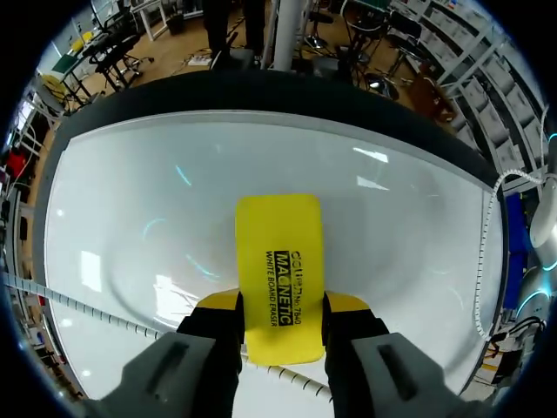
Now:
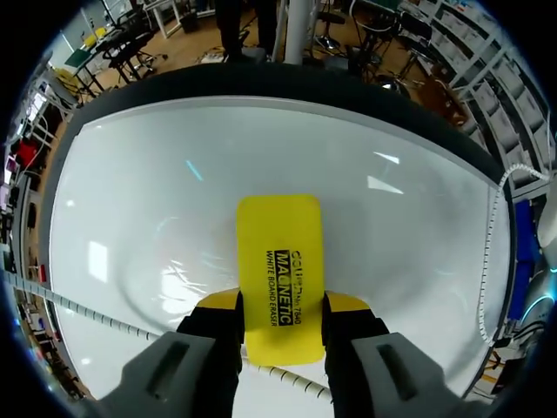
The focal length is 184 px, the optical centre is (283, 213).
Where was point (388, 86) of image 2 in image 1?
[376, 84]
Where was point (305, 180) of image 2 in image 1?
hidden
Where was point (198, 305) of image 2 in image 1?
on the gripper
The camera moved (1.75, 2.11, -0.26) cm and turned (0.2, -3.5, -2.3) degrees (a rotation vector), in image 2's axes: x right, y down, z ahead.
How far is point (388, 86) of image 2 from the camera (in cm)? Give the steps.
Match in image 1: (376, 84)
Lens distortion: too large to triangulate
Estimated depth ≈ 114.7 cm
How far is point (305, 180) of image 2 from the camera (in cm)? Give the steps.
Match in image 1: hidden, so can't triangulate
Estimated depth ≈ 13.7 cm
